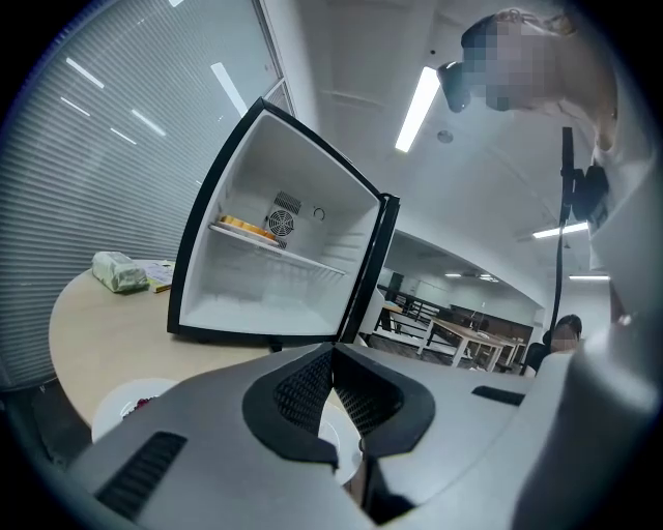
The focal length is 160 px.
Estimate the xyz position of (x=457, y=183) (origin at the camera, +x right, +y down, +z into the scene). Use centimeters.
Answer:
(241.7, -163.1, 232.4)

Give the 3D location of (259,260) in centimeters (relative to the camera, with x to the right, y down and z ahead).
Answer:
(-22.7, -2.6, 47.3)

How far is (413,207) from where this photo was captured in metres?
2.85

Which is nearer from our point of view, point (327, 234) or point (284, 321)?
point (284, 321)

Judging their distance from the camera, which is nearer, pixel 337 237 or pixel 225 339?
pixel 225 339

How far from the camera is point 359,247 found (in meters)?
0.45

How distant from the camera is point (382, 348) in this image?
239.1 centimetres

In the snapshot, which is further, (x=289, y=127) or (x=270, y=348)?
(x=270, y=348)

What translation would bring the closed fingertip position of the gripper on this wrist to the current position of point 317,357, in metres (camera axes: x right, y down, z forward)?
(-0.016, 0.001, -0.022)

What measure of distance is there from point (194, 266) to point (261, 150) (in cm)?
30.7

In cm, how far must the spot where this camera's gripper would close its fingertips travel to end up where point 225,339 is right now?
27.2

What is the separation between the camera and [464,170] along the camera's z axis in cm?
210.0

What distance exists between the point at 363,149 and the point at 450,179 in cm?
177.3

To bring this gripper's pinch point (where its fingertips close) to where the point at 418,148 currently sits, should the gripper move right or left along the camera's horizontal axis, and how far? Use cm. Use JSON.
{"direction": "right", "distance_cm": 155.9}

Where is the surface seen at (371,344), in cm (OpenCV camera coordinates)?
(66.9, 126.3, 243.5)

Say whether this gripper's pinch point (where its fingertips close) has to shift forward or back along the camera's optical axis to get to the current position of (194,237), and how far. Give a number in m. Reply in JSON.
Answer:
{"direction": "forward", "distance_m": 0.090}

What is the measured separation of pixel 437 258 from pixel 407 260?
0.90 meters

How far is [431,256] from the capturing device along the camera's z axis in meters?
4.04

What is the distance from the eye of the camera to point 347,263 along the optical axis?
0.47 m

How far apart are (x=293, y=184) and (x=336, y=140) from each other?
2.96 meters

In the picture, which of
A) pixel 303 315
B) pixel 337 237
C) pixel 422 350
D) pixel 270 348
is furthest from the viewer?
pixel 422 350

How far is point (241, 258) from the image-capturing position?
1.435 ft

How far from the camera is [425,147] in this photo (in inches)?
84.76

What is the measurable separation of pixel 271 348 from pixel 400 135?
2.53 m

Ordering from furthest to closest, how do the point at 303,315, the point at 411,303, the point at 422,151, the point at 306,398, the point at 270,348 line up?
the point at 411,303, the point at 422,151, the point at 303,315, the point at 270,348, the point at 306,398

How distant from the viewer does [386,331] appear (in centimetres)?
309.1

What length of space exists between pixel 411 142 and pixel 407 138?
83mm
